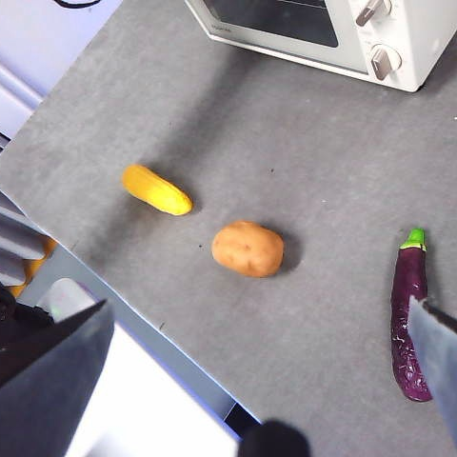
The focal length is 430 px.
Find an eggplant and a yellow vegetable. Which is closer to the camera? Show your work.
Eggplant: pixel (401, 331), depth: about 40.0 cm
Yellow vegetable: pixel (156, 188), depth: about 59.1 cm
Comparison: 40.0 < 59.1
Answer: eggplant
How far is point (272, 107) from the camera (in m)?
0.615
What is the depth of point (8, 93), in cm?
133.0
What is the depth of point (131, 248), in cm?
61.4
